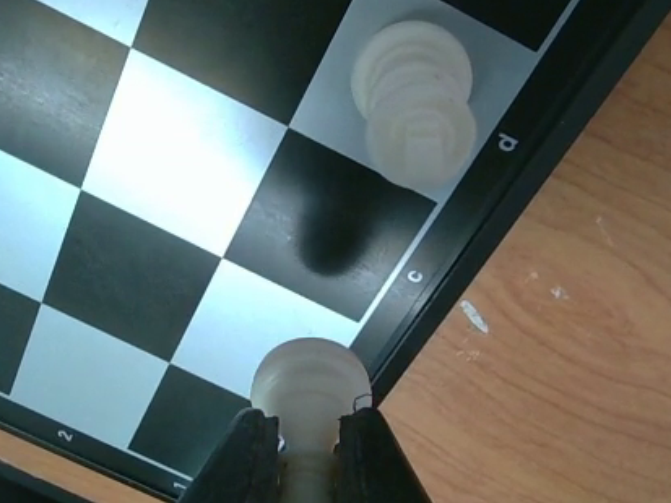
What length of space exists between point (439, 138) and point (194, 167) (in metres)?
0.06

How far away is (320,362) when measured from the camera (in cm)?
10.6

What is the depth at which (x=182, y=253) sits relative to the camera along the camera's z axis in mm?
130

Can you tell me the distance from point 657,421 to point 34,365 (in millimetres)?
152

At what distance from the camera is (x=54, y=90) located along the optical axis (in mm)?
115

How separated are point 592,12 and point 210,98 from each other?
0.219ft

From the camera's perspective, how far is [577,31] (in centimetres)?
10.5

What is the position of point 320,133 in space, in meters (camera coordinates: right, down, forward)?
(-0.003, -0.022, 0.116)

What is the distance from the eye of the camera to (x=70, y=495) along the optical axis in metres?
0.21

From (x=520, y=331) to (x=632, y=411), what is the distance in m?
0.04

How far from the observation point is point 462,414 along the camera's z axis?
0.17 metres

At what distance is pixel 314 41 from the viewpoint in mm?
108

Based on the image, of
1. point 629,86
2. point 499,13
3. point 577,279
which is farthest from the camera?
point 577,279

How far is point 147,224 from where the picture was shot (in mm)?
128

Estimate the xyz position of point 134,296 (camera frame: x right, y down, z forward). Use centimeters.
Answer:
(-4.4, 1.0, 13.6)

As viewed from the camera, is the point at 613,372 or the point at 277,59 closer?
the point at 277,59

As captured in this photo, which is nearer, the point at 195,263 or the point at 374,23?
the point at 374,23

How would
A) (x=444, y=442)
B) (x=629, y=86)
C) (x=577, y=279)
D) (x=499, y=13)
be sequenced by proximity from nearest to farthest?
(x=499, y=13)
(x=629, y=86)
(x=577, y=279)
(x=444, y=442)

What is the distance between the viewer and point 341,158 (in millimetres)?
118

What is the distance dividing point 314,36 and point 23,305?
0.291 ft

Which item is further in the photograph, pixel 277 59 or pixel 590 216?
pixel 590 216

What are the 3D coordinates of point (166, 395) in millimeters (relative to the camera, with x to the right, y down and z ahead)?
(-40, 34, 149)
